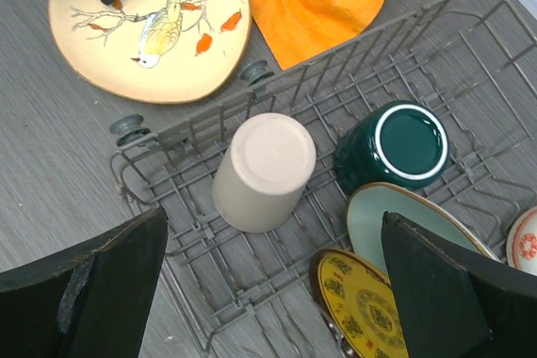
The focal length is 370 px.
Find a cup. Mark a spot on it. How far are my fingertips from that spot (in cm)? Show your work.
Where the fingertips would meet: at (272, 220), depth ≈ 14.9 cm
Cup: at (263, 172), depth ≈ 25.1 cm
Ahead = object depth − fingertip depth = 25.1 − 14.9 = 10.2 cm
Right of the fingertips ≈ -0.8 cm
Down from the fingertips ≈ -2.0 cm
Distance = √(ahead² + right² + down²) = √(10.2² + (-0.8)² + (-2.0)²) = 10.4 cm
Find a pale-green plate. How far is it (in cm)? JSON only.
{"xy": [367, 216], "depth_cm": 32.3}
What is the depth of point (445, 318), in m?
0.092
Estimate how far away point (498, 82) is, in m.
0.466
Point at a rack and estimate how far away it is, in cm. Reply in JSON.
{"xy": [165, 138], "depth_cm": 32.3}
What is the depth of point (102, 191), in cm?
36.8
